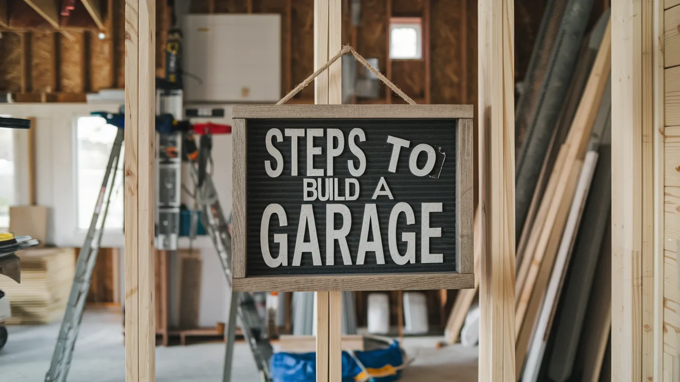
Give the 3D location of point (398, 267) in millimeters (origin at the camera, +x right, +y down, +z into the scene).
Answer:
(122, 158, 979)

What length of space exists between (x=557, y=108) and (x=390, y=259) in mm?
2414

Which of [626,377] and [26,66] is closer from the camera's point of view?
[626,377]

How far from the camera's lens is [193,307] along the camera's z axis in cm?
427

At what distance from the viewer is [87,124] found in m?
4.47

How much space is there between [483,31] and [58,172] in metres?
4.56

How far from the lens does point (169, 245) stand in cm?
405

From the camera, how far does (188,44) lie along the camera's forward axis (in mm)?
4242

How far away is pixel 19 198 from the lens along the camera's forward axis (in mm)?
4445

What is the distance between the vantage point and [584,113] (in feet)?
8.44

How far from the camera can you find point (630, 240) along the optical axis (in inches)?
42.1

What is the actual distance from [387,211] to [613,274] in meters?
0.58

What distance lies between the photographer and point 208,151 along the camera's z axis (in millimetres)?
3238

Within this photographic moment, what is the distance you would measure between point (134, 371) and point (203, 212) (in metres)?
2.26

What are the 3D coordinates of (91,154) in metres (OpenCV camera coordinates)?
(-2.38, -0.35, 4.51)

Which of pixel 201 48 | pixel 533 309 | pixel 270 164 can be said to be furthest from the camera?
pixel 201 48

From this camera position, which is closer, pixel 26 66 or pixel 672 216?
pixel 672 216

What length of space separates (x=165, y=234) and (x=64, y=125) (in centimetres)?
153

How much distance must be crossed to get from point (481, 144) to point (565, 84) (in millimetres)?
2244

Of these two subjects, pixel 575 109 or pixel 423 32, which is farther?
pixel 423 32

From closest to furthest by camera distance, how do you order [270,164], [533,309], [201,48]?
[270,164], [533,309], [201,48]

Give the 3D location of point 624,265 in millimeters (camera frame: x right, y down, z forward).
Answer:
(655, 171, 1082)

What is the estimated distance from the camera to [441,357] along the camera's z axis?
3.68 metres
